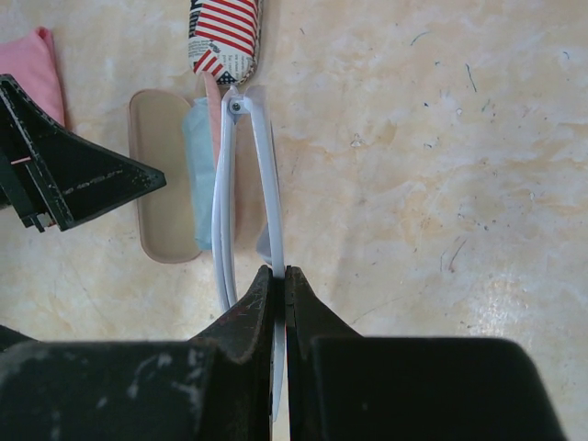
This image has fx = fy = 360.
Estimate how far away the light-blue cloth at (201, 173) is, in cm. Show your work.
True span ≈ 13.6 cm
Edges: (193, 106), (210, 248)
Span in the image = √((210 − 193)² + (248 − 106)²) = 143 px
Distance from the camera = focal length × true span / span in the image = 360 × 13.6 / 143 = 34.2 cm
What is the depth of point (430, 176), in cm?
28.7
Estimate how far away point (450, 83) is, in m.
0.287
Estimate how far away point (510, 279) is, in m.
0.265
